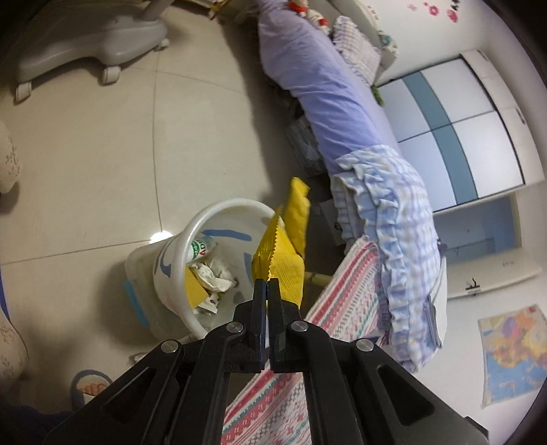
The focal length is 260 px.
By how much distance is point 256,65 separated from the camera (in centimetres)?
97.0

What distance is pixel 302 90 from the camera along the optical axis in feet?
2.246

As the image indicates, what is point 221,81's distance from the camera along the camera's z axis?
75.2 cm

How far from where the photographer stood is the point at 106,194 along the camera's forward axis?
1.319 feet

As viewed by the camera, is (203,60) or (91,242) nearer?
(91,242)

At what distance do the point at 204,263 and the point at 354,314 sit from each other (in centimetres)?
32.1

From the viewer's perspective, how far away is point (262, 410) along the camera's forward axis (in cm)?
20.3

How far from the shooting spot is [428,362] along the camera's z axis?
17.64 inches

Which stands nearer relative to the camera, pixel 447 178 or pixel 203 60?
pixel 203 60

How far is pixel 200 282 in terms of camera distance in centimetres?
34.8

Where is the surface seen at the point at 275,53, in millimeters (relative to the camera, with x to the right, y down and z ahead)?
(37, -803, 731)

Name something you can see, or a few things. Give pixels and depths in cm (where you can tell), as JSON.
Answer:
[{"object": "tiled floor", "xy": [85, 154]}, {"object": "white trash bin", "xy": [191, 233], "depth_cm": 20.7}, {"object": "small white bottle", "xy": [202, 248], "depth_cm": 35.1}, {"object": "yellow snack wrapper", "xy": [284, 253], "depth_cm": 12.7}]

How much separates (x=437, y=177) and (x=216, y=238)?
2.454 meters

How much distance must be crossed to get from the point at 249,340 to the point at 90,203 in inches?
20.19

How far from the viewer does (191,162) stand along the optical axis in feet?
1.936

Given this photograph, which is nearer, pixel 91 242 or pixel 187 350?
pixel 187 350

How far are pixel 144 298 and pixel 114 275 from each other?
148 mm

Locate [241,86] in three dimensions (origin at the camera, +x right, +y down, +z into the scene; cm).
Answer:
(-11.6, -67.5, 83.5)
